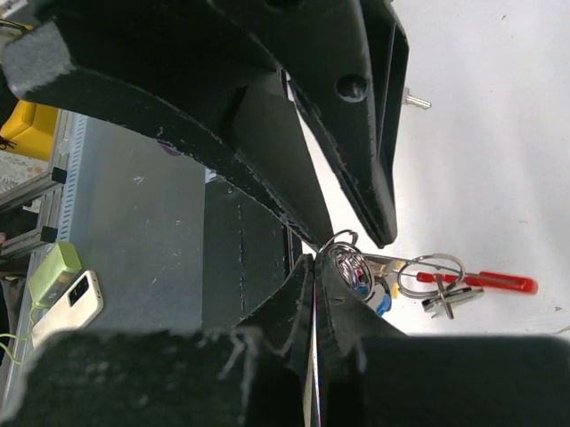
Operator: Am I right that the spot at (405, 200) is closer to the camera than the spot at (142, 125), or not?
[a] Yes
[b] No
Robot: b
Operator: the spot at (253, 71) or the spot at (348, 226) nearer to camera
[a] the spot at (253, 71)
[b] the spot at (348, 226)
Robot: a
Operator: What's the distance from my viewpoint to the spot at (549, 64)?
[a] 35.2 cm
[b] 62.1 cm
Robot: a
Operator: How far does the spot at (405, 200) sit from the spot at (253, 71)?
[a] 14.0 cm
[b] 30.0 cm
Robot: b
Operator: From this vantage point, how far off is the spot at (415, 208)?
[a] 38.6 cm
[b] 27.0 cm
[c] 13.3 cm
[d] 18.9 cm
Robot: a
